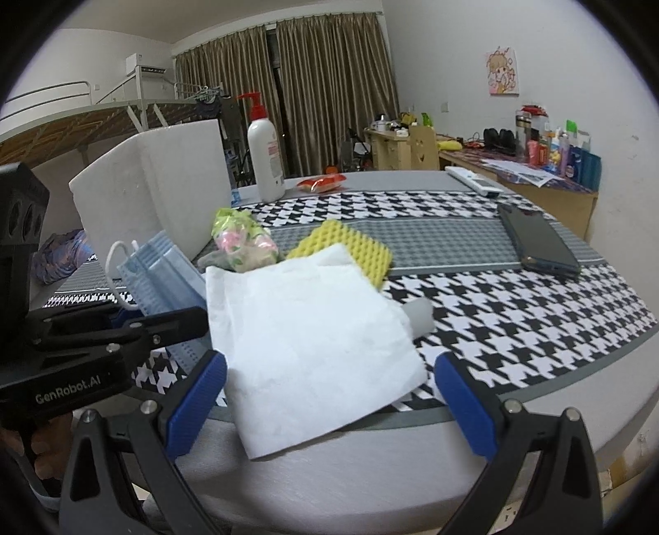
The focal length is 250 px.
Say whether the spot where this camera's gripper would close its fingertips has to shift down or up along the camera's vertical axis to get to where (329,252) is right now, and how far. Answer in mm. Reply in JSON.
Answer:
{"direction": "up", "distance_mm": 56}

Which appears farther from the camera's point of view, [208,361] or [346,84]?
[346,84]

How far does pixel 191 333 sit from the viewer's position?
125 mm

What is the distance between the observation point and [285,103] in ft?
9.962

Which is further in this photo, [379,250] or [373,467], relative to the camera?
[379,250]

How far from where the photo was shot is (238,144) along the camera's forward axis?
128.46 inches

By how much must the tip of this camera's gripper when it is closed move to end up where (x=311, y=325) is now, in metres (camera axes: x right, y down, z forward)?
(-0.011, -0.013, 0.003)

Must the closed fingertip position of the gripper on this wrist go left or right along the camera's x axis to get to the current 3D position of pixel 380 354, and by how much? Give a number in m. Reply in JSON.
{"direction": "right", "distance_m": 0.024}

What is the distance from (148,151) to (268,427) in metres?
0.254

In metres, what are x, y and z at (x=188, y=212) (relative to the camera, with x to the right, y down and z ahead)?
(-0.166, -0.079, 0.255)

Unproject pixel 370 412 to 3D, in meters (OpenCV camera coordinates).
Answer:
(0.018, 0.060, 0.103)

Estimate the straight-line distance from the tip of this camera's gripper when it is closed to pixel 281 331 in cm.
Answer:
2.8

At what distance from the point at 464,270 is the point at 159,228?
29.7 cm

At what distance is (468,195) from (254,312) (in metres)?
0.392

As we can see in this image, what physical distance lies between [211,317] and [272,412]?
61mm

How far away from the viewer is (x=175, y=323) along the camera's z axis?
4.50 inches

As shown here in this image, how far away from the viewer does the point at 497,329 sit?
0.462 feet

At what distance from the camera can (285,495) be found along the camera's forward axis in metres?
0.079

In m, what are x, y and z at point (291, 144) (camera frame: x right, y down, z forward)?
(-0.583, -2.069, 3.426)

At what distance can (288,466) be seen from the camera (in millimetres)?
92

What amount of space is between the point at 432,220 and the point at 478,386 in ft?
0.821

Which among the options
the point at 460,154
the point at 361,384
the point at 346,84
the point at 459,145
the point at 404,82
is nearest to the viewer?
the point at 361,384

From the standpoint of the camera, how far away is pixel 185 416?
0.066 meters

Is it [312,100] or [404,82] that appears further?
[312,100]

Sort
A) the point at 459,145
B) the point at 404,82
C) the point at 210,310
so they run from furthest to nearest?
1. the point at 404,82
2. the point at 459,145
3. the point at 210,310

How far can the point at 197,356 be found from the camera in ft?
0.457

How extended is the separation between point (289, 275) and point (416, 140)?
4.002 ft
